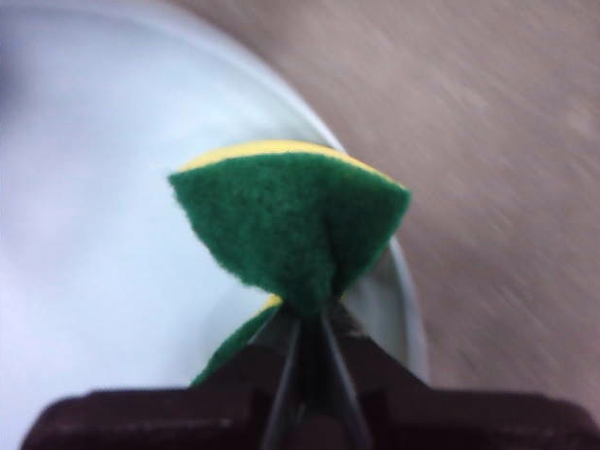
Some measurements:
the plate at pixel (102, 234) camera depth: 0.251 meters.
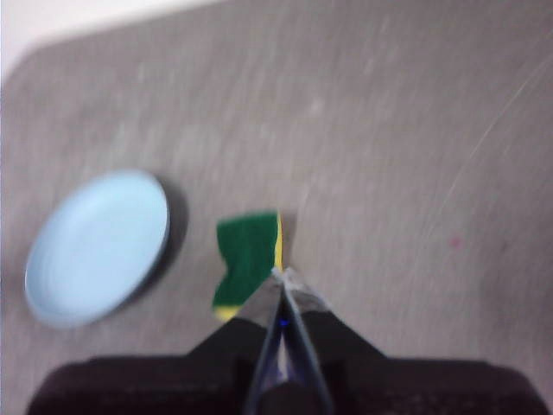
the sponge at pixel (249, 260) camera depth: 0.368 meters.
